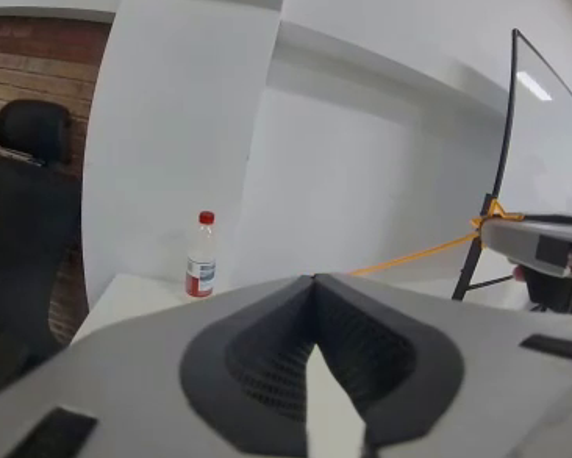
- Give a pixel on a bottle, and its distance along the optical axis in centimetres.
= (200, 255), 47.9 cm
